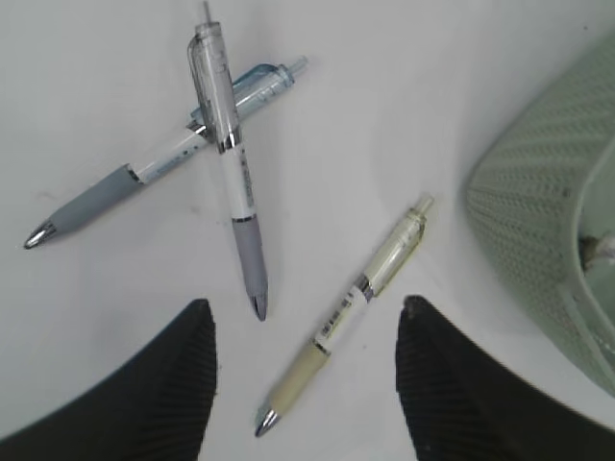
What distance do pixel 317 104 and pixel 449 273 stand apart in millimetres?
118

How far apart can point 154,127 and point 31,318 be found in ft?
0.340

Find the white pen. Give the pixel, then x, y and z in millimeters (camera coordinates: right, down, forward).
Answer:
[229, 163], at (-36, -22, 213)

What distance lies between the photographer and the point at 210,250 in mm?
231

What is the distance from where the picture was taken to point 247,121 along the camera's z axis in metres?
0.228

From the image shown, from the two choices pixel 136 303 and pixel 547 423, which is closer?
pixel 547 423

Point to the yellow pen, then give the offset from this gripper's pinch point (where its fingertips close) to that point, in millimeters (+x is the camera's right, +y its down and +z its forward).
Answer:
(351,307), offset (22, 24, 121)

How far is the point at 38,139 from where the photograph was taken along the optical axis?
0.209 meters

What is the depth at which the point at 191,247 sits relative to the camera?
0.229m

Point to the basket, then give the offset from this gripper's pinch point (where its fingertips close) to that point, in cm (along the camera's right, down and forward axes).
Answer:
(548,231), offset (9.0, -1.8, 5.5)

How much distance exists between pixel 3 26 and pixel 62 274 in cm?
11.0

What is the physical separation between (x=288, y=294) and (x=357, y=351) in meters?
0.051

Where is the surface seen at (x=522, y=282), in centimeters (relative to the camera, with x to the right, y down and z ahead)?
(10.1, 3.4, 22.5)

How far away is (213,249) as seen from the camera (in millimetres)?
231

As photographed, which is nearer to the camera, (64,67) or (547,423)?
(547,423)

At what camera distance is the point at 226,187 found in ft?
0.732

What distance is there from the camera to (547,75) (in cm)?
26.1

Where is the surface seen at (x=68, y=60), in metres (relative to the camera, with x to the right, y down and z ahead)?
(-0.105, -0.066, 0.208)

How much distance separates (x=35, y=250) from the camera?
0.214 metres

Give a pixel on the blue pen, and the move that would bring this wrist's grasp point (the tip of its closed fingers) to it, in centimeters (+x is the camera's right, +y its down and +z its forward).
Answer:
(159,158), offset (-6.7, -4.9, 9.2)

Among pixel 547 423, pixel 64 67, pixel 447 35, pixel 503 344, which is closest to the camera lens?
pixel 547 423
